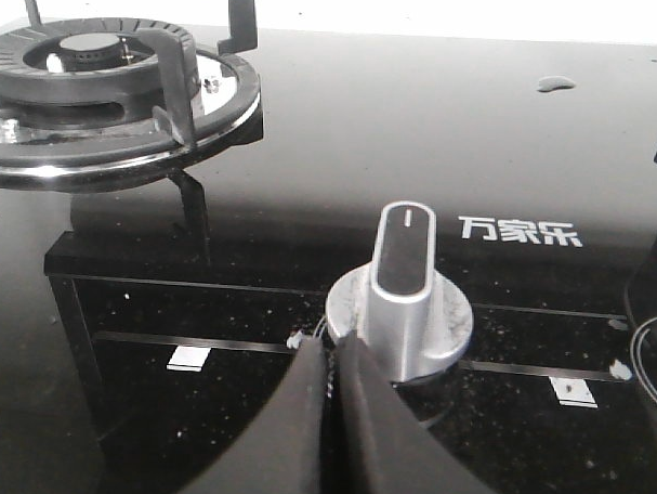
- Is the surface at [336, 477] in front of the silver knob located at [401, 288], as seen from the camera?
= yep
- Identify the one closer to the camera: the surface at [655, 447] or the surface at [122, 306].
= surface at [655, 447]
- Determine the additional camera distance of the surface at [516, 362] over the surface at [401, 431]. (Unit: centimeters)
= 9.0
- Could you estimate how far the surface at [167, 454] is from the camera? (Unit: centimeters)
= 13.8
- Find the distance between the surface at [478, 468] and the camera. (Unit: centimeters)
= 13.6
